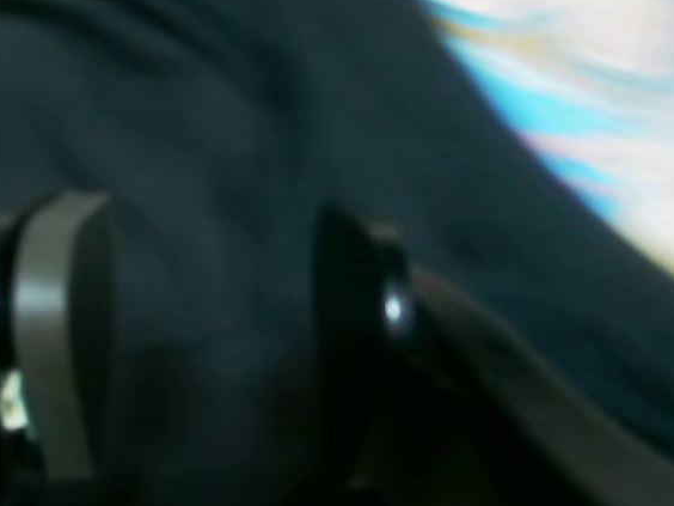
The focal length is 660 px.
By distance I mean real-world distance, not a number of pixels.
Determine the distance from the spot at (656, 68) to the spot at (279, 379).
142mm

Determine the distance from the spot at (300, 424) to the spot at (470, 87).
116mm

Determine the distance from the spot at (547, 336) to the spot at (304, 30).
122mm

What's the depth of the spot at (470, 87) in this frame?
217mm

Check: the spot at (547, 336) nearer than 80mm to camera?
nope

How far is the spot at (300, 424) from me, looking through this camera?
202mm

